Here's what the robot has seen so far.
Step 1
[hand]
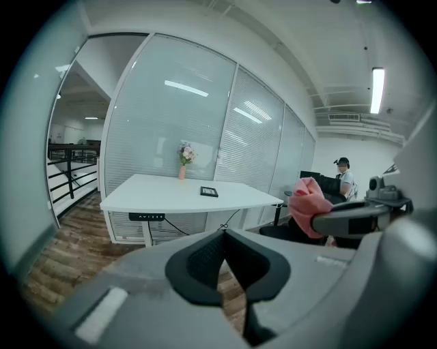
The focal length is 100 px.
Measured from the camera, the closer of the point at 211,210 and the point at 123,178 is the point at 211,210.
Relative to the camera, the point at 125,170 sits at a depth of 70.7 centimetres.
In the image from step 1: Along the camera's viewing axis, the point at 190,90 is 81.0 centimetres out.
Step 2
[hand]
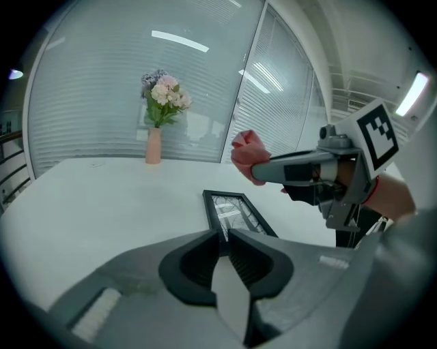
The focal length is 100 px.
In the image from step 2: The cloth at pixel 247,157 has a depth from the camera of 14.0 centimetres.
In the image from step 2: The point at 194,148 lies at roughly 49.0 centimetres from the camera.
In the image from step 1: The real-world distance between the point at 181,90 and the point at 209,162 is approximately 77.9 centimetres.
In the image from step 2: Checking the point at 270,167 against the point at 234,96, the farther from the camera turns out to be the point at 234,96.
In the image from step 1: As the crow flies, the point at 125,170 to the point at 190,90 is 95.1 centimetres.
